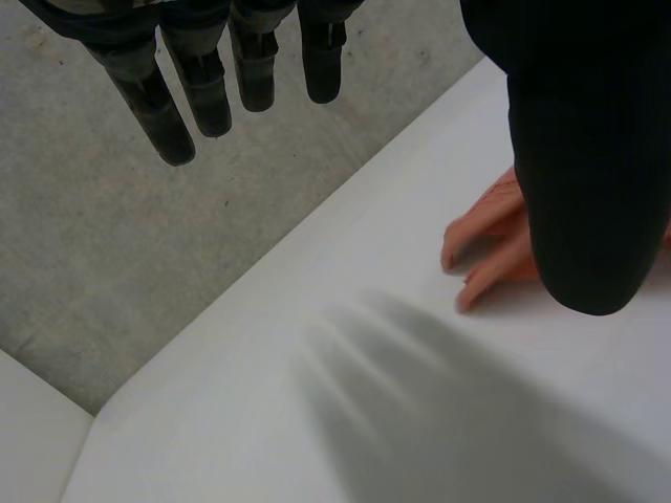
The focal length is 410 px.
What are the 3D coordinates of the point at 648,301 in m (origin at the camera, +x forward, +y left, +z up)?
(0.165, -0.126, -0.019)

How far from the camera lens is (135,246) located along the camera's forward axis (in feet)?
1.964

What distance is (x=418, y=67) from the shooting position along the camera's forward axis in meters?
0.707

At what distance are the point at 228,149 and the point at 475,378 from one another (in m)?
0.533

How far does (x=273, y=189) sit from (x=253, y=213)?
50 millimetres

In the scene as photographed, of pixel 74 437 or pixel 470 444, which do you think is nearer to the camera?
pixel 470 444

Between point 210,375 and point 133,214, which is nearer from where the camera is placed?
point 210,375

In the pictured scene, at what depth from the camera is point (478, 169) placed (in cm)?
37.0

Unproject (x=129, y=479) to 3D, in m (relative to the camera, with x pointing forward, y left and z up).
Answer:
(0.358, 0.182, -0.197)

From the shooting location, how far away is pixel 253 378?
34.7 centimetres

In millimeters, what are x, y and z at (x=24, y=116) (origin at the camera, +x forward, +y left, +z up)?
(531, 406, 180)

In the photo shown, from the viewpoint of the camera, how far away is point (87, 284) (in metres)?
0.585

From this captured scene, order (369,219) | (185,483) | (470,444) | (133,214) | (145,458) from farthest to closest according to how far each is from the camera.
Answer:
(133,214) > (369,219) > (145,458) > (185,483) > (470,444)

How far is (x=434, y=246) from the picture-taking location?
31.5cm

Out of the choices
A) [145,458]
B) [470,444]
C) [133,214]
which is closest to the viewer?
[470,444]

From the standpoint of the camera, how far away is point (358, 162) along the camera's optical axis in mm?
694

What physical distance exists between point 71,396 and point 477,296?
0.623 meters

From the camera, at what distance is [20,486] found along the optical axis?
417mm

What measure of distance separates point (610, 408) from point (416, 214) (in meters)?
0.258

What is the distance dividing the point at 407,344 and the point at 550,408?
9.7 centimetres

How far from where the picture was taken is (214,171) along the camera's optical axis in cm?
61.9

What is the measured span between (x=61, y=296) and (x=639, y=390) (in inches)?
25.92

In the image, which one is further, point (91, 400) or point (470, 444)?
point (91, 400)
